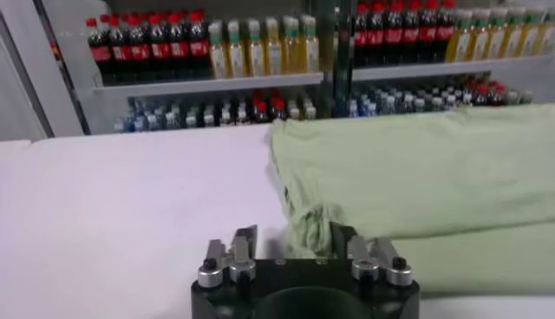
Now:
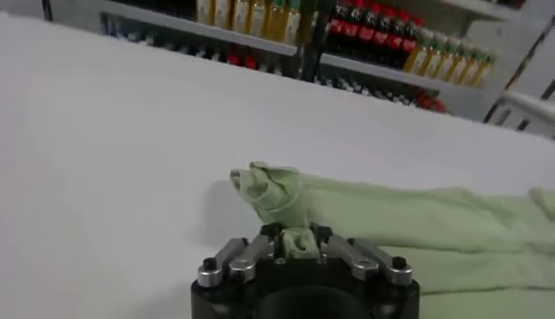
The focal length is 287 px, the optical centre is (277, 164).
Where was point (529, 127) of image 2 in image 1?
out of view
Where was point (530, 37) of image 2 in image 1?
out of view
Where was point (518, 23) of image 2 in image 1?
out of view
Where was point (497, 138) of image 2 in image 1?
out of view
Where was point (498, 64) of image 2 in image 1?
out of view
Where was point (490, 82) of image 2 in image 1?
out of view
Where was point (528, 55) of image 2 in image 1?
out of view
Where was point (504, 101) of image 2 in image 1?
out of view
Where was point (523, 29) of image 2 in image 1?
out of view
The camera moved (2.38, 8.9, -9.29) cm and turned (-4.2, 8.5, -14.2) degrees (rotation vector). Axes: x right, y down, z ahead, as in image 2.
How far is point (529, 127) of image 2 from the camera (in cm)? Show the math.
Same point in image 1: out of view, so can't triangulate
Estimated depth ≈ 114.5 cm
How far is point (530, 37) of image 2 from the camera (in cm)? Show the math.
Same point in image 1: out of view, so can't triangulate
Estimated depth ≈ 124.9 cm
